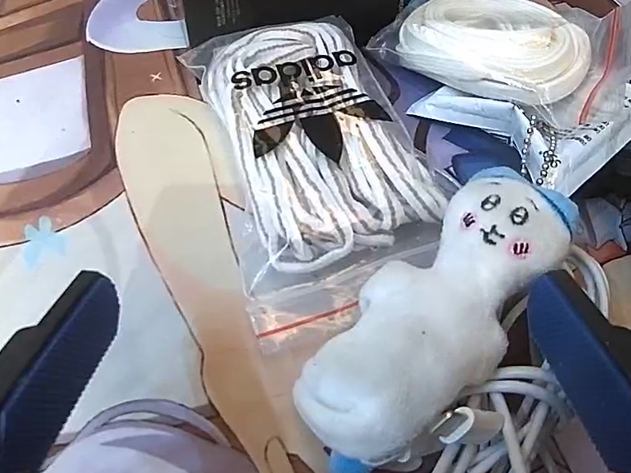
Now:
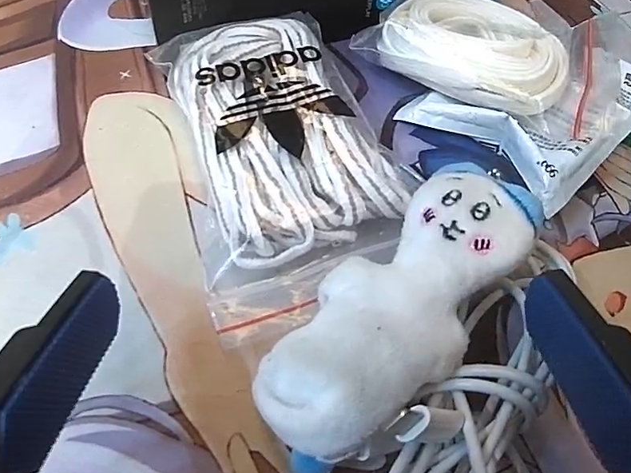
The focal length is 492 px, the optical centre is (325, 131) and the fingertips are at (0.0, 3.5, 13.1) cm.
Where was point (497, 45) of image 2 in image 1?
[512, 35]
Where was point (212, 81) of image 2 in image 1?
[248, 85]
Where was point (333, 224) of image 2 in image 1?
[372, 228]
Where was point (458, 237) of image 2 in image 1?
[498, 242]
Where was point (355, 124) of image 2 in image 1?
[391, 128]
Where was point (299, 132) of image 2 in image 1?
[337, 136]
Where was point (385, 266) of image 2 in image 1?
[426, 271]
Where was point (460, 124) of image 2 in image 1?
[469, 116]
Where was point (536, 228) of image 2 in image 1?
[571, 233]
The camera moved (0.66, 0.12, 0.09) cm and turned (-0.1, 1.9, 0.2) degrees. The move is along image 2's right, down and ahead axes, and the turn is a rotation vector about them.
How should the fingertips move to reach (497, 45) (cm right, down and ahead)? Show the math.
In image 1: (512, 35)
Lens distortion: too large to triangulate
Depth by eye: about 17.6 cm
Right of the camera: about 6.5 cm
Down from the camera: about -3.3 cm
From the fingertips = (right, down, depth) - fingertips = (6.5, -3.3, 17.6) - (0.0, 3.5, 13.1) = (6.5, -6.8, 4.5) cm
Would closing now pinch that exact spot? no
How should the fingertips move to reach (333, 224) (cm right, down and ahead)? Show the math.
In image 1: (372, 228)
Lens distortion: small
Without the rotation = (372, 228) rotated by (0.1, -1.9, -0.2) degrees = (356, 227)
Disparity in x = 356 - 333 = 23 px
Pixels from centre = 356 - 325 = 31 px
Depth = (focal length * move right - pixels from centre * move ahead) / disparity = (492 * 0.66 - 31 * 0.09) / 23 = (324.72 - 2.79) / 23 = 321.93 / 23 = 14.0 cm
Right of the camera = (x - centre x) * depth / focal length = (333 - 325) * 14.0 / 492 = 0.2 cm
Down from the camera = (y - centre y) * depth / focal length = (224 - 131) * 14.0 / 492 = 2.6 cm
From the fingertips = (right, down, depth) - fingertips = (0.2, 2.6, 14.0) - (0.0, 3.5, 13.1) = (0.2, -0.9, 0.9) cm
Would closing now pinch that exact spot? maybe
